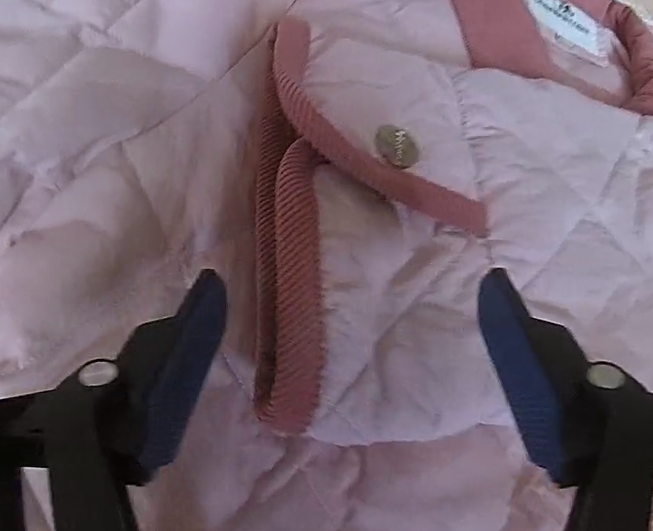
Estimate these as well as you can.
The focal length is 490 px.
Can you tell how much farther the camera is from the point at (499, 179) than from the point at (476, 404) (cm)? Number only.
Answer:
2.4
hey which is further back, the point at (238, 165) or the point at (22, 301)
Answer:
point at (238, 165)
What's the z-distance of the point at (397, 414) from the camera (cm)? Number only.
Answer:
13.2
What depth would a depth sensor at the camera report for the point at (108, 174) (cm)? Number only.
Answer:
14.2
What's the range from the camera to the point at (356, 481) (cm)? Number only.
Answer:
14.1
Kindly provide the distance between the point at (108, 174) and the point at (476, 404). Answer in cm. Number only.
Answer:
13.6
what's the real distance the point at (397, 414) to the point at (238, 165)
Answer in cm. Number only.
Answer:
9.6
